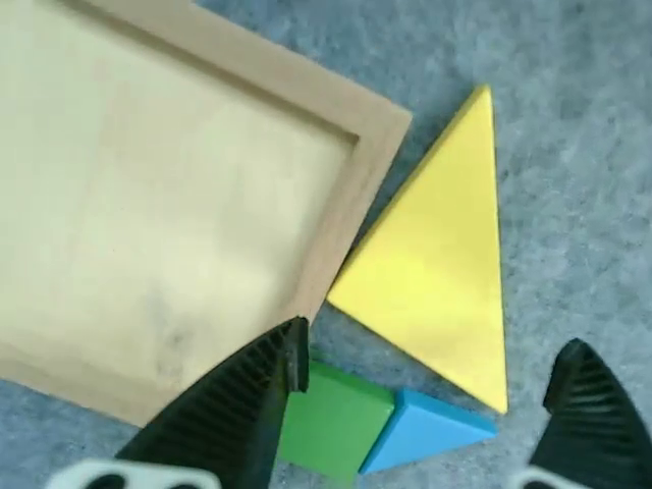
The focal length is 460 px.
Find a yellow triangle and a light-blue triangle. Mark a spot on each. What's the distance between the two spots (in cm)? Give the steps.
Yellow triangle: pixel (420, 280), depth ≈ 13.2 cm
Light-blue triangle: pixel (426, 427), depth ≈ 14.7 cm
Gap across the image ≈ 4.8 cm
Depth gap = 14.7 - 13.2 = 1.5 cm
Total distance = √(gap across the image² + depth gap²) = √(4.8² + 1.5²) = 5.0 cm
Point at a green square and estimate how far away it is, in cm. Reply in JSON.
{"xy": [333, 423], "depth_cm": 14.7}
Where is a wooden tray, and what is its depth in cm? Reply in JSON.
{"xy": [194, 172], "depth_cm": 12.6}
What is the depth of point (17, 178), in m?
0.13
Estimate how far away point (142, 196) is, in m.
0.13
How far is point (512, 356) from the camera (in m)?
0.15
